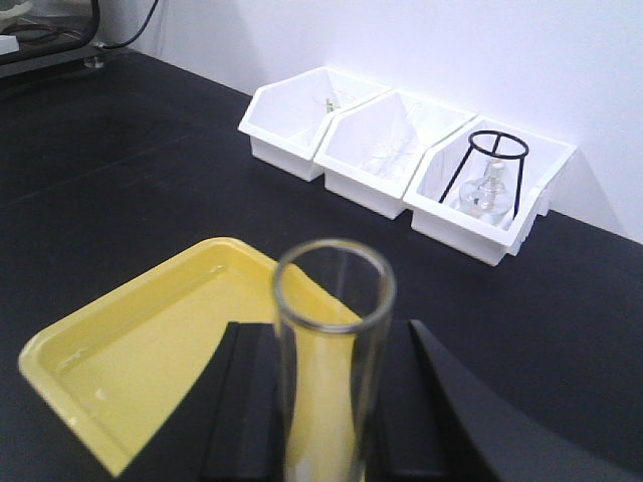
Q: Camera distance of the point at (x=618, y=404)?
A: Around 508 millimetres
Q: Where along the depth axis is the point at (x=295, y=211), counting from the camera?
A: Around 748 millimetres
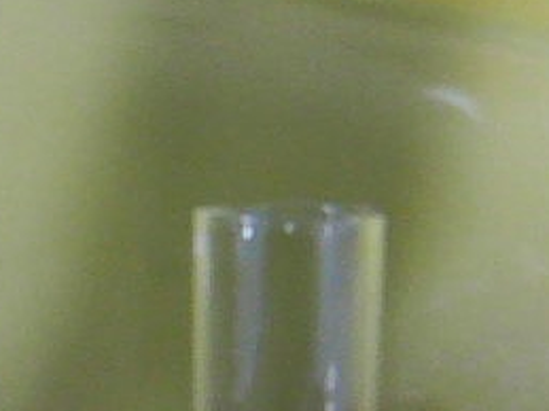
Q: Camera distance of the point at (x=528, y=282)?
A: Around 147 millimetres
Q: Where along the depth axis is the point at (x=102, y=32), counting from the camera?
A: Around 165 millimetres
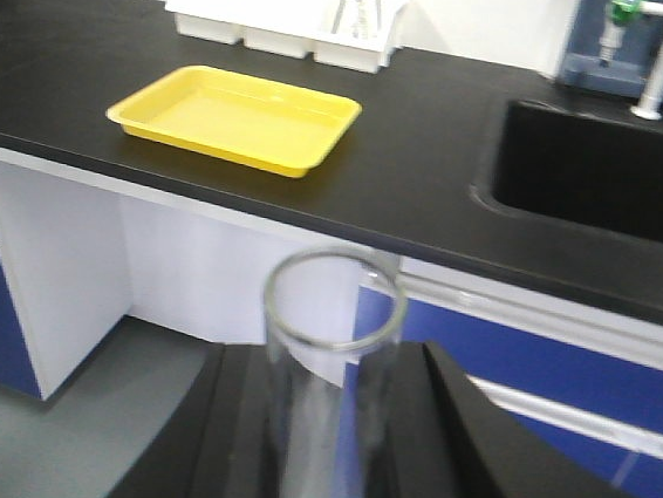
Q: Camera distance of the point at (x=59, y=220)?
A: Around 1192 millimetres
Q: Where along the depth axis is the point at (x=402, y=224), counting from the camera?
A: Around 742 millimetres
